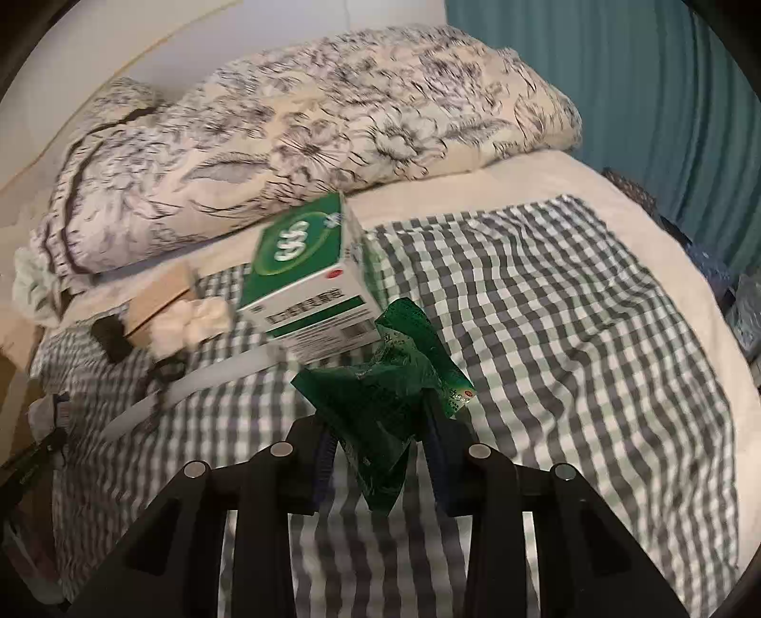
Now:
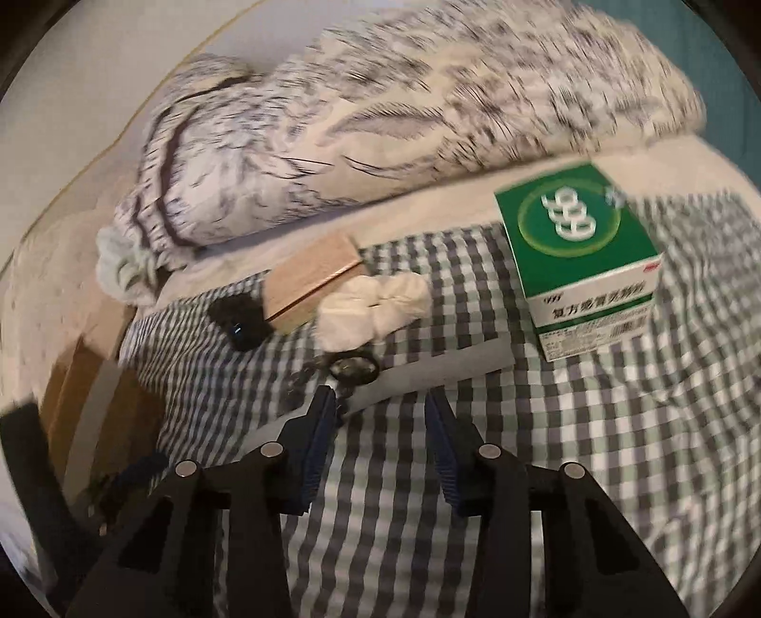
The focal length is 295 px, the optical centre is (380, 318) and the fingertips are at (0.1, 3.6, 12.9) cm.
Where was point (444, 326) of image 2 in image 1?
[234, 338]
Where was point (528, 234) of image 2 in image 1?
[260, 260]
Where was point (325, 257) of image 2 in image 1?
[168, 285]
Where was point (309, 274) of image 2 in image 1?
[156, 299]
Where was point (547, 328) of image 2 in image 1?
[273, 333]
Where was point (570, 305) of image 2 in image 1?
[278, 313]
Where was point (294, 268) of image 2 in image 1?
[149, 295]
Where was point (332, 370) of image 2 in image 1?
[159, 374]
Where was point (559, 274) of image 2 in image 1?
[264, 288]
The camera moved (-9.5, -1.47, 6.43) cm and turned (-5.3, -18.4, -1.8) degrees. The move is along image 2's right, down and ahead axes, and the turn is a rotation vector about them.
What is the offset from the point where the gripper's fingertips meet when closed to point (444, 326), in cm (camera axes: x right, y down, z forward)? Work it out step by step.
In image 1: (234, 338)
Lens distortion: too large to triangulate
Estimated depth ≈ 21.2 cm
Right of the camera = (x - centre x) × depth / focal length = (444 - 380) × 21.2 / 295 = 4.6 cm
Down from the camera = (y - centre y) × depth / focal length = (326 - 318) × 21.2 / 295 = 0.6 cm
From the fingertips = (right, down, depth) - fingertips = (4.6, 0.6, 21.2) - (0.1, 3.6, 12.9) = (4.5, -3.0, 8.3) cm
Would the fingertips close on that exact spot? no
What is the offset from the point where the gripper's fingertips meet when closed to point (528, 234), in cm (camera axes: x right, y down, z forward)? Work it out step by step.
In image 1: (260, 260)
Lens distortion: too large to triangulate
Estimated depth ≈ 13.2 cm
Right of the camera ≈ 7.5 cm
Down from the camera ≈ -4.3 cm
From the fingertips = (right, down, depth) - fingertips = (7.5, -4.3, 13.2) - (0.1, 3.6, 12.9) = (7.4, -7.9, 0.3) cm
Would the fingertips close on that exact spot? no
